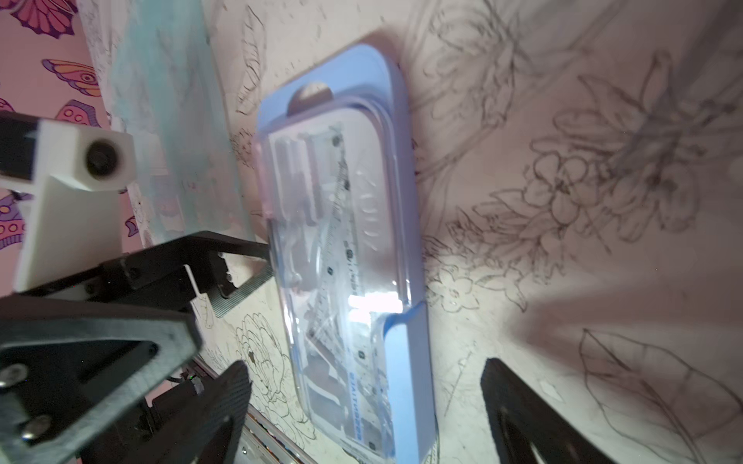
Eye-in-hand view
Where along the depth axis is the pale blue plastic case at <339, 195>, counting from the camera, in cm? No need to be exact. Write numbers in words. -> twelve centimetres
Do you need to move left to be aligned with the pale blue plastic case at <339, 195>? -> yes
In the gripper's camera frame: up or down to point at the pale blue plastic case at <339, 195>? -> up
